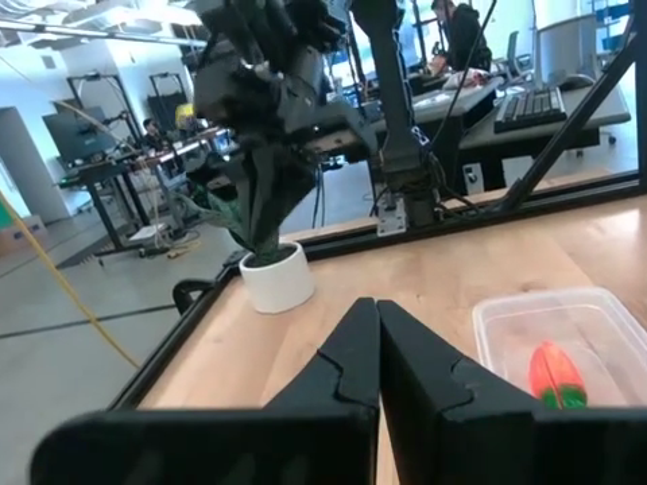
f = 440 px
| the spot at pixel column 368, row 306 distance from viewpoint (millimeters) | 102 |
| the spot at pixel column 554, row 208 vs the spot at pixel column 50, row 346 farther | spot at pixel column 50, row 346 |
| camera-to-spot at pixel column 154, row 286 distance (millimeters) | 3661 |
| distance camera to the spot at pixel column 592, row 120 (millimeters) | 881 |
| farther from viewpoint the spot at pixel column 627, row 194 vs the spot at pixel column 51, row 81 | spot at pixel column 51, row 81 |
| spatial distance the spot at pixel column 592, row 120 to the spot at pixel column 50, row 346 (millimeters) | 3445 |
